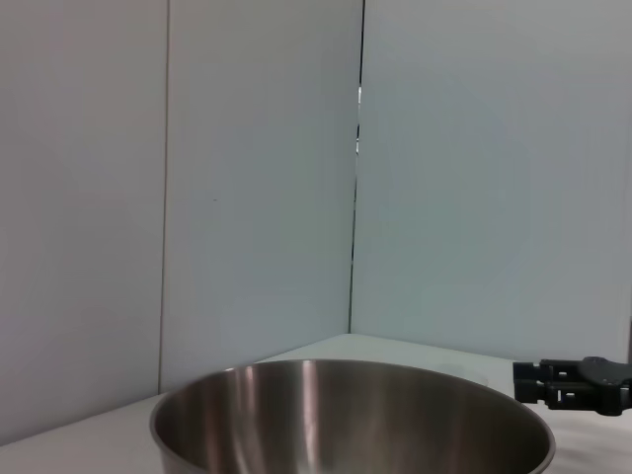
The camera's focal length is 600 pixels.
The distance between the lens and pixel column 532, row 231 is 82.6 centimetres.
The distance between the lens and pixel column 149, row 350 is 63.0 centimetres.
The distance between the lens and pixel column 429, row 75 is 89.1 centimetres.
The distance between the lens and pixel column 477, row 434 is 38.5 centimetres.
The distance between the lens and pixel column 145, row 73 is 59.8 centimetres.
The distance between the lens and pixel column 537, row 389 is 48.8 centimetres.
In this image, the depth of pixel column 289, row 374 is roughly 43.5 centimetres.
